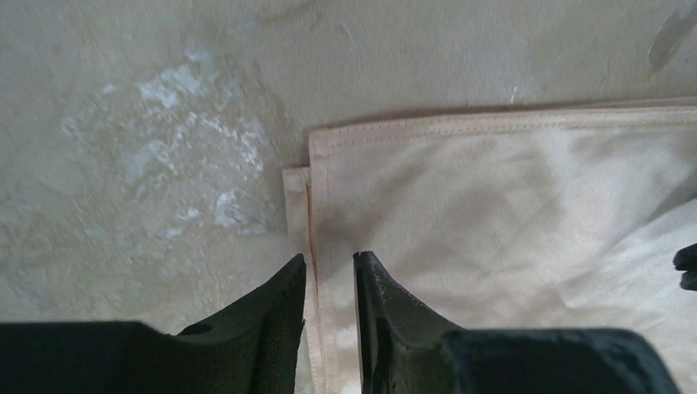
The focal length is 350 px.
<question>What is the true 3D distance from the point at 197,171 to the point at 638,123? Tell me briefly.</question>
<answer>About 19.1 centimeters, straight-line.</answer>
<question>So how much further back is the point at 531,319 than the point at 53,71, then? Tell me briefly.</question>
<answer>Looks like 7.7 centimeters.</answer>
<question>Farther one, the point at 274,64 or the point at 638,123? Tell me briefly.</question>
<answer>The point at 638,123 sits farther back.</answer>
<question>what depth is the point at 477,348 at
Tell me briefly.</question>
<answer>3.3 centimeters, roughly.</answer>
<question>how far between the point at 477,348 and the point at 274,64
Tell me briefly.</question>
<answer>Just about 12.2 centimeters.</answer>
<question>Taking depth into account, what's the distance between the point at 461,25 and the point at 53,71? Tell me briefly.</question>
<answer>Estimated: 14.6 centimeters.</answer>
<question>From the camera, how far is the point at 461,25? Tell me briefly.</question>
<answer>Roughly 13.1 centimeters from the viewpoint.</answer>
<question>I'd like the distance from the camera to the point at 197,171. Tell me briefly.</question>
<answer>Roughly 14.0 centimeters from the viewpoint.</answer>
